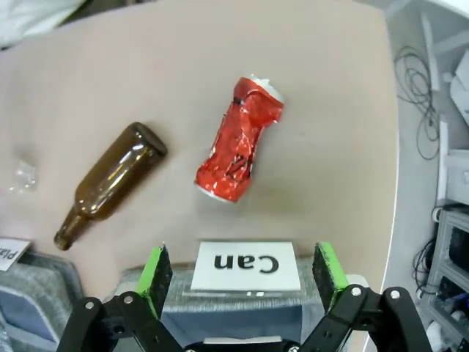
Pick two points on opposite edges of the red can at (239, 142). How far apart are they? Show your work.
Physical size: about 12.9 cm
Edge pixels: (215, 197), (268, 79)
Size in pixels = sqrt((268 - 215)^2 + (197 - 79)^2) = 129 px
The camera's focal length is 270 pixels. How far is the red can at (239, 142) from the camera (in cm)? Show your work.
Depth = focal length * physical size / size in pixels = 270 * 12.9 / 129 = 27.0 cm
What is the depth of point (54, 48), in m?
0.287
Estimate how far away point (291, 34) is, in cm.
28.4
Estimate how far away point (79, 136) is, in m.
0.305
